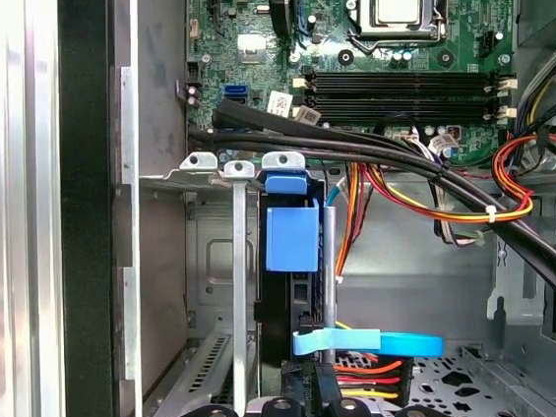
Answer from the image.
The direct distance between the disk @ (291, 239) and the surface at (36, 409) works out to 0.31 m.
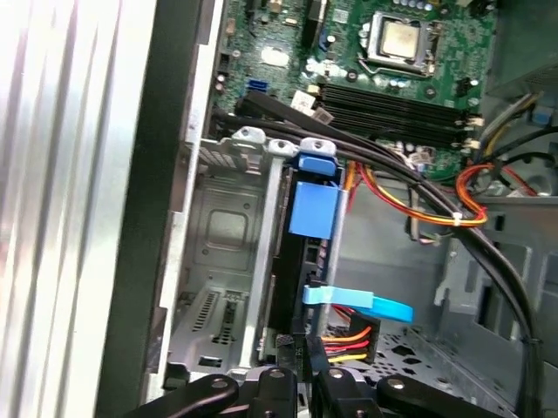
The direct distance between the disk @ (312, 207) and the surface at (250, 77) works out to 0.18 m.
